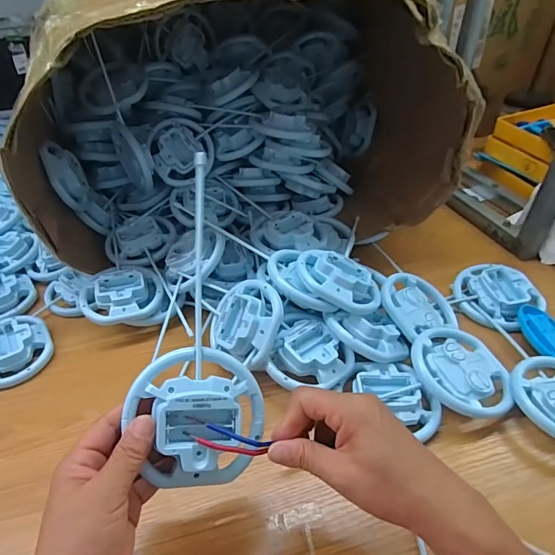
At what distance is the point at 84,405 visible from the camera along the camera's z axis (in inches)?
17.80

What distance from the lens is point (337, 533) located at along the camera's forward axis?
13.67 inches

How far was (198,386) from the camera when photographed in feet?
0.98

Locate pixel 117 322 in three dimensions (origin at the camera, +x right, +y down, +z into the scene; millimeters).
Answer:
(-204, 57, 509)

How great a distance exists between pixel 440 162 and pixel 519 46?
0.47 m

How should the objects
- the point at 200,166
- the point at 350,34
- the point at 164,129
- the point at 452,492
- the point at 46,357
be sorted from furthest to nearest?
the point at 350,34
the point at 164,129
the point at 46,357
the point at 200,166
the point at 452,492

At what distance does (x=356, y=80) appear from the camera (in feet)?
2.58

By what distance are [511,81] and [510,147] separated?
23.6cm

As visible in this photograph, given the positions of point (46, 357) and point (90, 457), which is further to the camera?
point (46, 357)

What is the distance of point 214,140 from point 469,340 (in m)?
0.46

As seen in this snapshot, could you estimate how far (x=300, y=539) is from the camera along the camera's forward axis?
34.2 cm

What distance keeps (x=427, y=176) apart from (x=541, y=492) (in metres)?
0.42

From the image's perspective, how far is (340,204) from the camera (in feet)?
2.33

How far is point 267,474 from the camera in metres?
0.39

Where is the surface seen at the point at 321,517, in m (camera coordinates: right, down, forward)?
(0.036, 0.207, 0.356)

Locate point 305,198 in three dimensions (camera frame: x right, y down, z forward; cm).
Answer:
(4.4, -13.1, 70.8)

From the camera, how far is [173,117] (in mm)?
667

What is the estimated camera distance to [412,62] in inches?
25.02

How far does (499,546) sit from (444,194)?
47.0cm

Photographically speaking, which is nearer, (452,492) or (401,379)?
(452,492)

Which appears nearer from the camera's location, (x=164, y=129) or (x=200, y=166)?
(x=200, y=166)

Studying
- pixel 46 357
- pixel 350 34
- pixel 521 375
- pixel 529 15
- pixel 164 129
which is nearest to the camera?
pixel 521 375

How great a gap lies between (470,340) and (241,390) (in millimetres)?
292
